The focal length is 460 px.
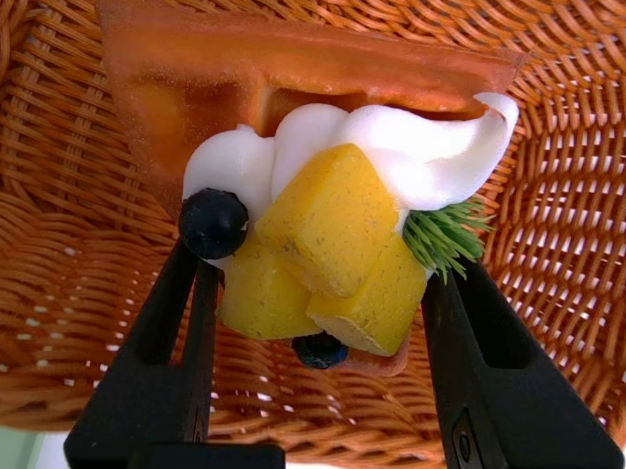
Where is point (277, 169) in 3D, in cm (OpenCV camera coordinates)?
(-0.8, -1.3, 9.5)

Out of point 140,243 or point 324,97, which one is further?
point 140,243

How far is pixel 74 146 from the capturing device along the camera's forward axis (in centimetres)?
16.6

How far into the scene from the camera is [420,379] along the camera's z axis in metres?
0.186

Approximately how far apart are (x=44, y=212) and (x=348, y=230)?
5.33 inches

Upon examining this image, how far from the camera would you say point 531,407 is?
7.8 cm

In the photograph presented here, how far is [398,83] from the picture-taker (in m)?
0.096

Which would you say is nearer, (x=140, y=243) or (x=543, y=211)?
(x=140, y=243)

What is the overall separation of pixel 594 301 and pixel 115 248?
0.197 meters

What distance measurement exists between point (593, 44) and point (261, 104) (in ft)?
0.535

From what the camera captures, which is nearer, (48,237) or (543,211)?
(48,237)

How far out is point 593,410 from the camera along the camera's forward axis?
186 millimetres

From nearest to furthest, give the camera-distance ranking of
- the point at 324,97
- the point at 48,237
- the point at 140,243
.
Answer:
1. the point at 324,97
2. the point at 48,237
3. the point at 140,243

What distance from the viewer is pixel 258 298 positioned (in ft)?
0.326

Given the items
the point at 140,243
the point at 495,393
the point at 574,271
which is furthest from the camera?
the point at 574,271

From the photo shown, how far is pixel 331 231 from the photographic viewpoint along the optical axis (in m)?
0.086

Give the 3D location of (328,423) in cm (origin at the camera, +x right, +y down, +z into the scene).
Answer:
(0.5, 5.8, 13.9)

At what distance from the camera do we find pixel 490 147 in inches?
3.74

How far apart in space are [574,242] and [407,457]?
0.126 m

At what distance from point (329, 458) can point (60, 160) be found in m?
0.142

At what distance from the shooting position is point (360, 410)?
0.149m

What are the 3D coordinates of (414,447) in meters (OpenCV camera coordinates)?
(0.032, 0.068, 0.147)

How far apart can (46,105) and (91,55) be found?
2.5cm
